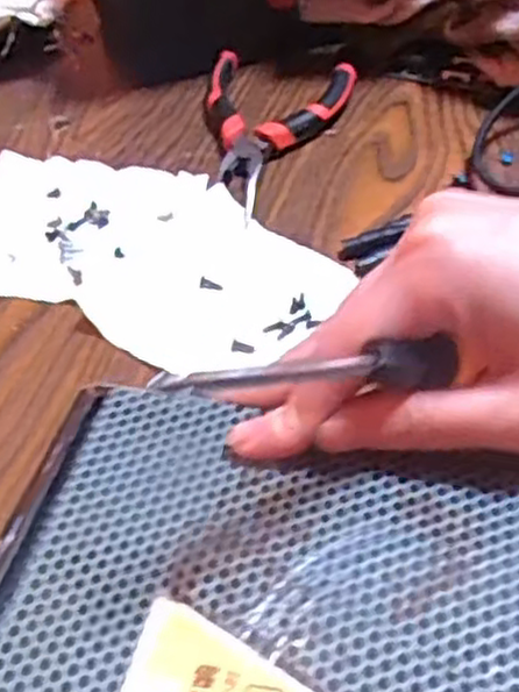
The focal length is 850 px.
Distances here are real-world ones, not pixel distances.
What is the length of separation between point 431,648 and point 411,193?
31.3 cm

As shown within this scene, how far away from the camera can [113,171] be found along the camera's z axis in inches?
18.86

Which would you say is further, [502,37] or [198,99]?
[198,99]

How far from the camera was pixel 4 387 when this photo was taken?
1.275 ft

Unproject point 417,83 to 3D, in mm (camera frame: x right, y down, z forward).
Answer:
(99, -164, 530)

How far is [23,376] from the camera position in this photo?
0.391m

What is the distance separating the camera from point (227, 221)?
44.9cm

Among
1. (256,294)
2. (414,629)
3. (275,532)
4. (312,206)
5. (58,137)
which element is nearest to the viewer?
(414,629)

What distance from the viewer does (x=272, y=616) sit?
0.196m

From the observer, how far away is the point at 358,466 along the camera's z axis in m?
0.222

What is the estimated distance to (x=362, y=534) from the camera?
0.210 metres

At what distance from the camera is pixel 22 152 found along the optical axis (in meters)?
0.496

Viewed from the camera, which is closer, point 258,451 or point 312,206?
point 258,451

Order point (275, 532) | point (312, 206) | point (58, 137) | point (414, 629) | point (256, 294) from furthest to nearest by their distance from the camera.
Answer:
1. point (58, 137)
2. point (312, 206)
3. point (256, 294)
4. point (275, 532)
5. point (414, 629)

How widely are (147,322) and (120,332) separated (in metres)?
0.013

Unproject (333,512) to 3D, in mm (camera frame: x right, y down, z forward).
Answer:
(19, 42, 215)

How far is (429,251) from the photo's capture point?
19.5 cm

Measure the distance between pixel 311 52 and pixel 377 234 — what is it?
0.646 ft

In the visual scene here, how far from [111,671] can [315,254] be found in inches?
10.38

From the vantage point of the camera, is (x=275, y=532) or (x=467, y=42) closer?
(x=275, y=532)

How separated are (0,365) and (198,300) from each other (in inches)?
3.76

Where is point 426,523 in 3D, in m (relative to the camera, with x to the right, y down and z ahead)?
(0.042, 0.044, 0.209)

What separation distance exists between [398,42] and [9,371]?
31.9 centimetres
